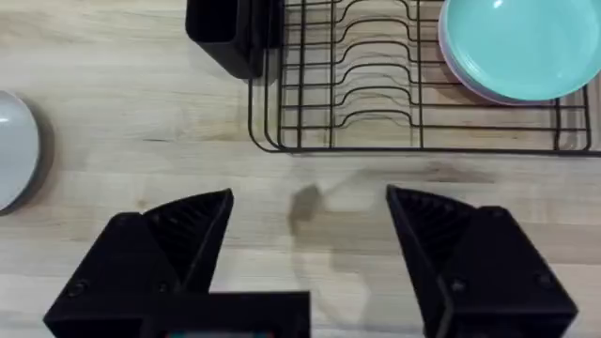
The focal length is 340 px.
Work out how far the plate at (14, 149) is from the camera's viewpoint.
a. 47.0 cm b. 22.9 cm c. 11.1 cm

a.

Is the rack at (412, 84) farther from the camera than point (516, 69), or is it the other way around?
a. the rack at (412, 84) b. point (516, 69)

a.

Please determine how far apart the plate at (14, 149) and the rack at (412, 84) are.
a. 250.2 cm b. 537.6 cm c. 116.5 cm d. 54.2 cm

d.

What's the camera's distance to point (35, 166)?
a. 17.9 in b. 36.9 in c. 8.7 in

a.

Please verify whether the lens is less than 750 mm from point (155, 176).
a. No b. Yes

b.

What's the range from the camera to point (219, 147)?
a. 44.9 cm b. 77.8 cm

a.

